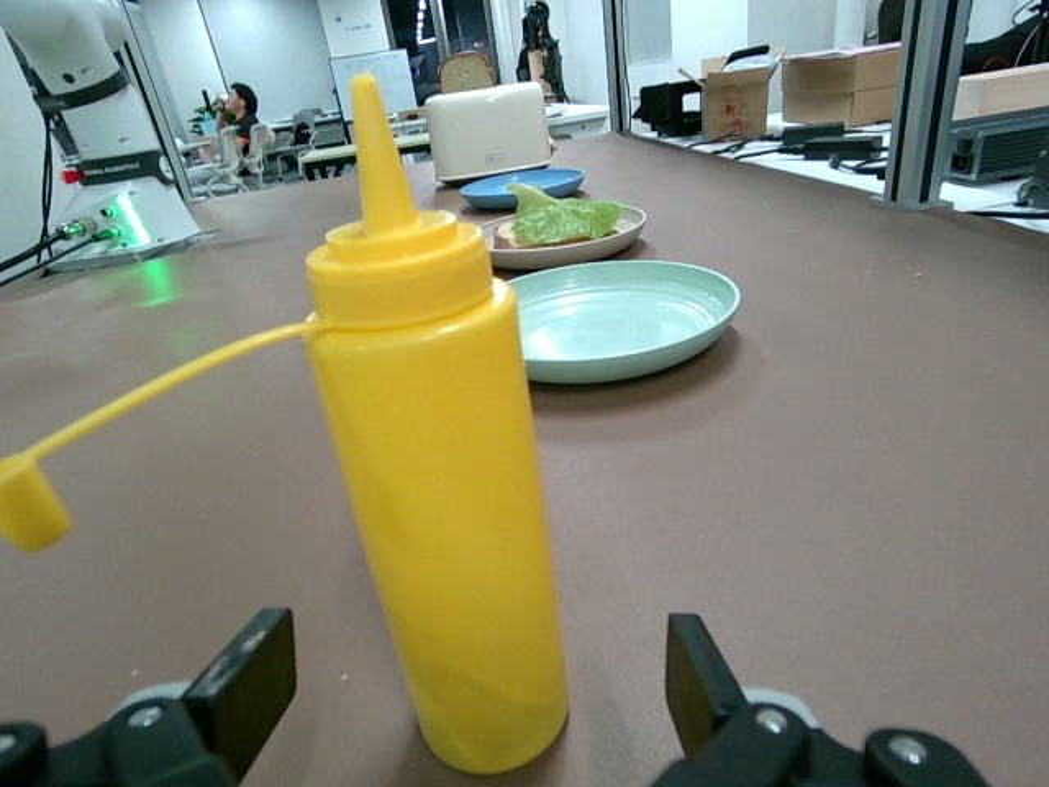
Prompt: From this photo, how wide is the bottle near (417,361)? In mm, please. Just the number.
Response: 43

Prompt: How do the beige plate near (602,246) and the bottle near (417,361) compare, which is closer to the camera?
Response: bottle

